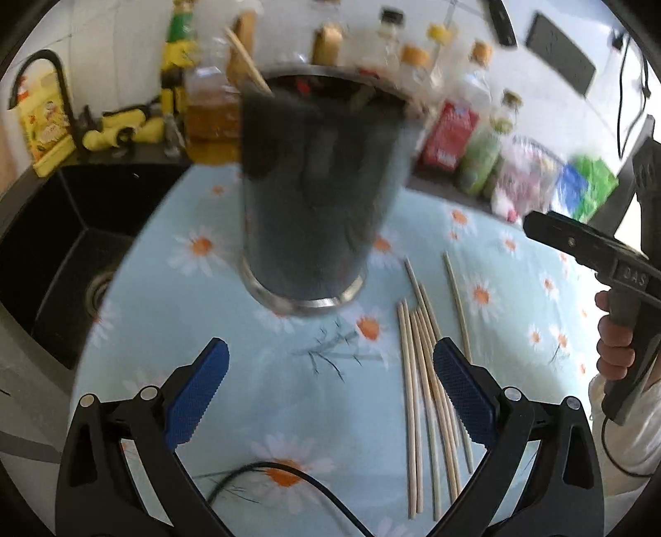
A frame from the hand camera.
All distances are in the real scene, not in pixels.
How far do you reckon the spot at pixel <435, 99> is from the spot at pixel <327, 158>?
29.0 cm
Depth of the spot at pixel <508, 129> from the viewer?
28.5 cm
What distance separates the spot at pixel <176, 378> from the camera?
7.4 cm
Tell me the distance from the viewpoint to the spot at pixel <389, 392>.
18.0 cm
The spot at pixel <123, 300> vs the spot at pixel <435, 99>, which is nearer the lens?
the spot at pixel <123, 300>
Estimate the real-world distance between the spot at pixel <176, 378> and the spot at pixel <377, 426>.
14.9 cm
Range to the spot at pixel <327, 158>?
10.2 cm
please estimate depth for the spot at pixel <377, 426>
16.2 cm
